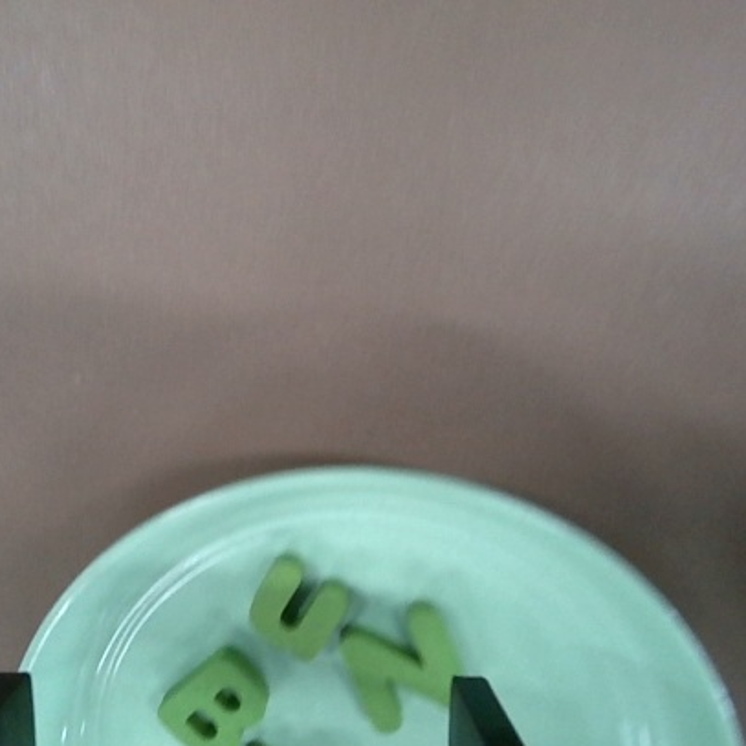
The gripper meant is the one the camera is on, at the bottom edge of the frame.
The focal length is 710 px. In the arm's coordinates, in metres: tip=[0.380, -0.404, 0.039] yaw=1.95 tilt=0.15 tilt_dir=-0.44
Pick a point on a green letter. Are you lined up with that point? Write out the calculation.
Green letter: pixel (209, 710)
Spot straight below the gripper: (265, 637)
Error right in the image ≈ -0.015 m
Error up in the image ≈ -0.020 m
Image right, in the arm's axes = (cos(yaw), sin(yaw)) = (cos(1.95), sin(1.95)) = (-0.370, 0.929)
Image up, in the arm's axes = (-sin(yaw), cos(yaw)) = (-0.929, -0.370)
Move = error right × image right + error up × image up = -0.015 × (-0.370, 0.929) + (-0.020) × (-0.929, -0.370) = (0.024, -0.007) m
Goal = tip + move = (0.380, -0.404) + (0.024, -0.007) = (0.404, -0.411) m
Length of the move = √(0.024² + (-0.007)²) = 0.025 m
Lined up (within 0.02 m)? 0.025 ≥ 0.02, so no
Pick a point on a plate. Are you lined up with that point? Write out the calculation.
Plate: pixel (603, 682)
Spot straight below the gripper: (265, 637)
Error right in the image ≈ 0.093 m
Error up in the image ≈ -0.008 m
Image right, in the arm's axes = (cos(yaw), sin(yaw)) = (cos(1.95), sin(1.95)) = (-0.370, 0.929)
Image up, in the arm's axes = (-sin(yaw), cos(yaw)) = (-0.929, -0.370)
Move = error right × image right + error up × image up = 0.093 × (-0.370, 0.929) + (-0.008) × (-0.929, -0.370) = (-0.027, 0.089) m
Goal = tip + move = (0.380, -0.404) + (-0.027, 0.089) = (0.353, -0.315) m
Length of the move = √((-0.027)² + 0.089²) = 0.093 m
Lined up (within 0.02 m)? 0.093 ≥ 0.02, so no
